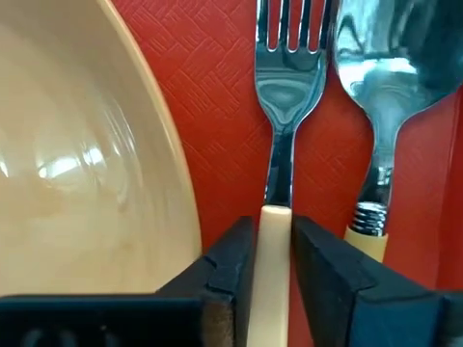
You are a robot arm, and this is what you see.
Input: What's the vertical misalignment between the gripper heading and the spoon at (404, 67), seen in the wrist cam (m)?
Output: 0.053 up
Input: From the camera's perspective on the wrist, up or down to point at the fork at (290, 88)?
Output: up
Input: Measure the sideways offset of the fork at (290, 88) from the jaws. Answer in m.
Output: 0.005 right
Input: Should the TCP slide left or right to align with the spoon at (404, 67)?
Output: right
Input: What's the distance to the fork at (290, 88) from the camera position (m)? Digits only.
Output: 0.101
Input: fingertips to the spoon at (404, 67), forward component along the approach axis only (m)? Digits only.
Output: 0.005
